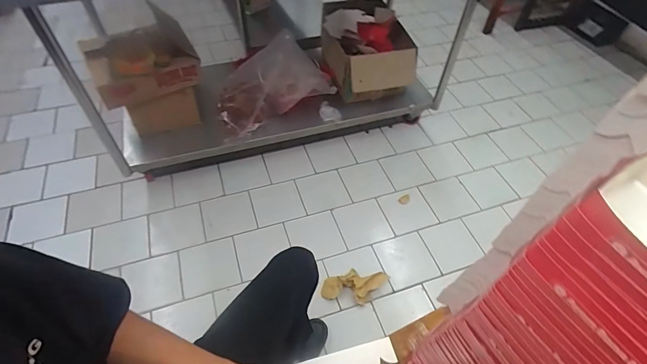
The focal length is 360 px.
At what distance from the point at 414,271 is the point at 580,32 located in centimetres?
190.0

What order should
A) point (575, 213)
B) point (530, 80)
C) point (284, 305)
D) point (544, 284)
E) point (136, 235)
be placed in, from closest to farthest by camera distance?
point (575, 213) < point (544, 284) < point (284, 305) < point (136, 235) < point (530, 80)

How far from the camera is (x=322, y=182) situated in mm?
1503

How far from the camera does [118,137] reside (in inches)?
55.39

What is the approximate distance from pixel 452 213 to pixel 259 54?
94.8 centimetres

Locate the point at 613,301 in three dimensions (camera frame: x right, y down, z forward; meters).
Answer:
(0.236, 0.097, 0.292)

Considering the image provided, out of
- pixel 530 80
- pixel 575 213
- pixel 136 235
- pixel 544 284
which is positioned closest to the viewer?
pixel 575 213

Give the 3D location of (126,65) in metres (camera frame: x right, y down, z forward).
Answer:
(-0.655, -0.388, 1.191)

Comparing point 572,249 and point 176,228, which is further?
point 176,228

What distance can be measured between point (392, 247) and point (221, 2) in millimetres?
1623

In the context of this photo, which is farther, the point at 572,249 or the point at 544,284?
the point at 544,284

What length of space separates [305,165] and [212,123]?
0.417 meters

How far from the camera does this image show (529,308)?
0.374 m

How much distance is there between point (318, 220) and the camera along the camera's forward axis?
55.26 inches

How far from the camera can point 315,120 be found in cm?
146.9

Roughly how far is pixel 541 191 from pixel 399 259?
0.916 meters

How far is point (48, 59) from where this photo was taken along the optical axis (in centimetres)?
172.5

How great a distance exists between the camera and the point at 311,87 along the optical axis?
1.407 m

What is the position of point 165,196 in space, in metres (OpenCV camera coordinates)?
(-0.644, 0.059, 1.462)

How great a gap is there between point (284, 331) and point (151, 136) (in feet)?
3.386

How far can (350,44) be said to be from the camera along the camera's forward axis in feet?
5.072

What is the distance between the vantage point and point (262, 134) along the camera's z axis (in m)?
1.453

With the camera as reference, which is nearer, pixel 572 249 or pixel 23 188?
pixel 572 249
